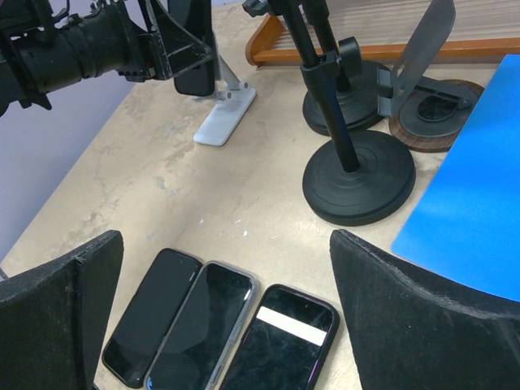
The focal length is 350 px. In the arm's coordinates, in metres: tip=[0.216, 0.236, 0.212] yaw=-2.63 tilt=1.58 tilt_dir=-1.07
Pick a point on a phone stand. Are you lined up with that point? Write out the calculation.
Phone stand: at (234, 99)
Where the gripper would land if lowered vertically: (350, 351)
Offset right in the picture ≈ -0.092 m
Offset up in the picture ≈ 0.378 m
Picture right, in the arm's axes = (cos(yaw), sin(yaw)) = (cos(-2.63), sin(-2.63)) = (-0.872, -0.490)
Picture up, in the arm's axes = (-sin(yaw), cos(yaw)) = (0.490, -0.872)
Move = offset right * picture right + offset up * picture up = -0.092 * (-0.872, -0.490) + 0.378 * (0.490, -0.872) = (0.265, -0.285) m
Target = tip + move = (0.216, 0.236) + (0.265, -0.285) = (0.481, -0.049) m
Distance to move = sqrt(0.265^2 + (-0.285)^2) = 0.389 m
Lined up (within 0.02 m)? 0.389 >= 0.02, so no
